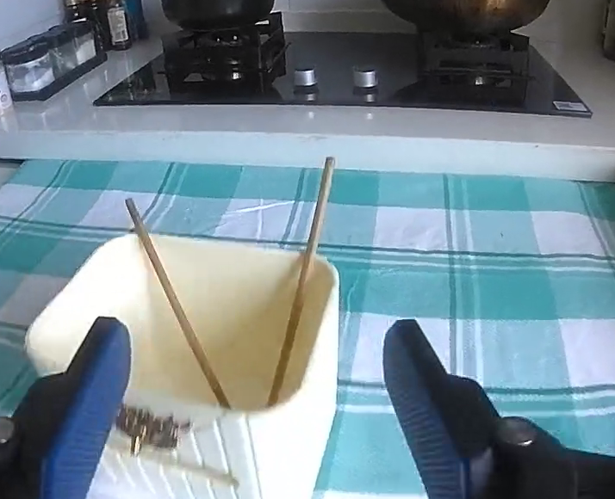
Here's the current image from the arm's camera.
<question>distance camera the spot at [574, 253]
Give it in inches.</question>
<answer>20.0 in</answer>
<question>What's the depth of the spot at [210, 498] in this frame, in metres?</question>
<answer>0.296 m</answer>
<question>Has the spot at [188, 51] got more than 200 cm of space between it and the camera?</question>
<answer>no</answer>
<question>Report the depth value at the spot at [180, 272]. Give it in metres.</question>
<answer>0.348 m</answer>
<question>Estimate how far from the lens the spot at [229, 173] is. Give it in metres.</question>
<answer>0.660 m</answer>
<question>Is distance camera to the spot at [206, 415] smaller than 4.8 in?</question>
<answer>no</answer>
